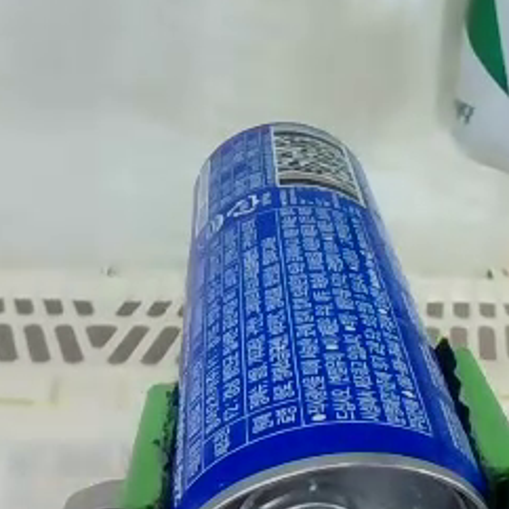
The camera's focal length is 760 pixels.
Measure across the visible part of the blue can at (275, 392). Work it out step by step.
Physical span ≈ 4.5 cm
Endpoints: (177, 398), (446, 383)
Span in the image = √((446 − 177)² + (398 − 383)²) = 269 px
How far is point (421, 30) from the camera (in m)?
0.28
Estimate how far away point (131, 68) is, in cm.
27.7
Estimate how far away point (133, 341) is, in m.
0.26
